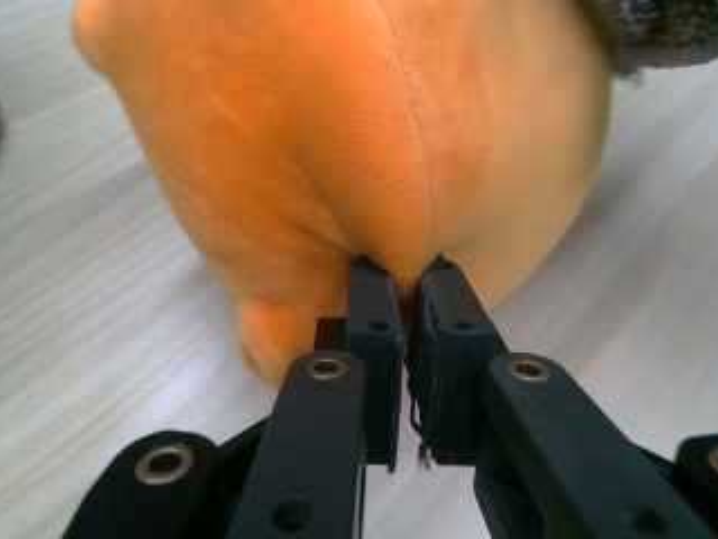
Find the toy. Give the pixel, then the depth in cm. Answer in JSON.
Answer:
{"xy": [355, 144], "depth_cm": 10.3}

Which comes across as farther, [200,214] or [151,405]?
[151,405]

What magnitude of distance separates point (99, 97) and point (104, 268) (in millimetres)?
96

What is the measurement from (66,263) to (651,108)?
0.268m

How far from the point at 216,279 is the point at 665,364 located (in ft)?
0.519

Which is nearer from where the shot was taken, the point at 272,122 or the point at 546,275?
the point at 272,122

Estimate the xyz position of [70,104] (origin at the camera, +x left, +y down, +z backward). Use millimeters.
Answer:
(131, -75, -219)

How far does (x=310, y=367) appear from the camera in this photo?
7.3cm

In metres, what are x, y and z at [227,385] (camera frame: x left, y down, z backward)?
(0.042, 0.037, -0.154)

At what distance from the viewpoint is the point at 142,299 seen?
0.168m

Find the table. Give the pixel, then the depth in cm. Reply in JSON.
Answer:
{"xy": [72, 313], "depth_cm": 16.4}

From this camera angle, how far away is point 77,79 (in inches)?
9.00

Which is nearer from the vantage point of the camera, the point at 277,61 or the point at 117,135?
the point at 277,61

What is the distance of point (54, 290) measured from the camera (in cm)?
16.8

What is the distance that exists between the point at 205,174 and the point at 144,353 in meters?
0.071

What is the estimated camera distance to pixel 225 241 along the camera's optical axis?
0.128m

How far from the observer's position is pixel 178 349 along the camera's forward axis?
16.0 centimetres

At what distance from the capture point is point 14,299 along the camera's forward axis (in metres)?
0.166

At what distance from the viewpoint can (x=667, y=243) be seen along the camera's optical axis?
0.633 feet
